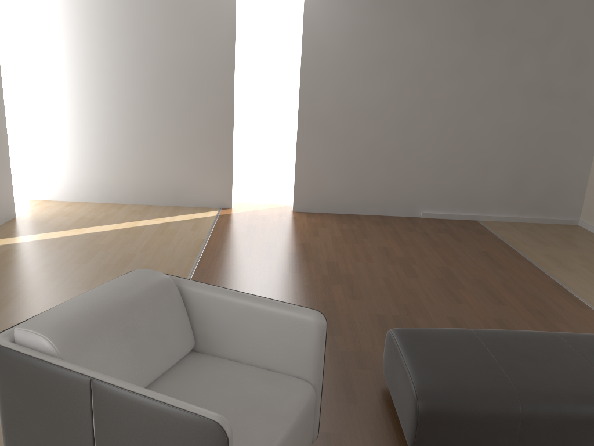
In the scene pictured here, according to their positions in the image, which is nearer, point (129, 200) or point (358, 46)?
point (358, 46)

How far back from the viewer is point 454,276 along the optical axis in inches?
168

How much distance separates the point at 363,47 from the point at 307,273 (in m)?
2.70

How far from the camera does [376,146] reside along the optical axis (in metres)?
5.77

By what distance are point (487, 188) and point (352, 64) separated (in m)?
2.11

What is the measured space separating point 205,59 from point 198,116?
0.60 metres

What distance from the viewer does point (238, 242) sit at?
4785 mm

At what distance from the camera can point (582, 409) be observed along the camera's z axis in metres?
2.08

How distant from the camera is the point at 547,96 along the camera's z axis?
5669 mm

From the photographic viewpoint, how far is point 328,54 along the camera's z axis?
549 cm

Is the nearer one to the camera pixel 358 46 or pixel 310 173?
pixel 358 46

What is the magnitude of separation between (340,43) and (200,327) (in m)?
4.11

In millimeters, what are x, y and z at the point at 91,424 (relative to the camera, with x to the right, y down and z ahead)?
(-615, 603, 1539)

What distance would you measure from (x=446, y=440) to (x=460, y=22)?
15.2 feet

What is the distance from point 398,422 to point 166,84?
437cm

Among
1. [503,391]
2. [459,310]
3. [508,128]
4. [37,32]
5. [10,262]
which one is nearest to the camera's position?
[503,391]

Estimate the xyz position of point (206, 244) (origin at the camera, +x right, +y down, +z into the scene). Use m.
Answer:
(-0.82, 0.20, 4.67)

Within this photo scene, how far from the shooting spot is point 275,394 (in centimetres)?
193

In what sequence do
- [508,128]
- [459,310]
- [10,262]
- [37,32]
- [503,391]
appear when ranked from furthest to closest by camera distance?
[508,128] → [37,32] → [10,262] → [459,310] → [503,391]

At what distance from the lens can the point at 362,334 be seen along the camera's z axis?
3.21m

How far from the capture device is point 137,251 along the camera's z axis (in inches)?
173

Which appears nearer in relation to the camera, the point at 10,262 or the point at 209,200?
the point at 10,262

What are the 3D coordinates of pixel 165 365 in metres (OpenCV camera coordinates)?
(-0.52, 0.56, 2.01)
